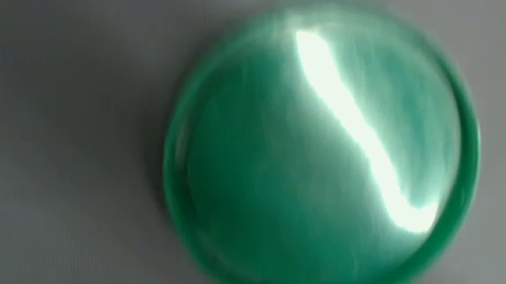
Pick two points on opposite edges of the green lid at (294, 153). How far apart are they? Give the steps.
Real span: about 9.0 cm
Opposite edges: (167, 132), (474, 184)
Span in the image = sqrt((474 - 167)^2 + (184 - 132)^2) = 311 px
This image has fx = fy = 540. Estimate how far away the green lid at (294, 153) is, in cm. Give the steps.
Distance from the camera = focal length * real span / span in the image = 540 * 9.0 / 311 = 15.6 cm
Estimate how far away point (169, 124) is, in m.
0.15
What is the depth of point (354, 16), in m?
0.14
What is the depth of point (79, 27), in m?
0.14
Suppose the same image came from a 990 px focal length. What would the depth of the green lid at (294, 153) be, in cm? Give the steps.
Distance from the camera = focal length * real span / span in the image = 990 * 9.0 / 311 = 28.6 cm
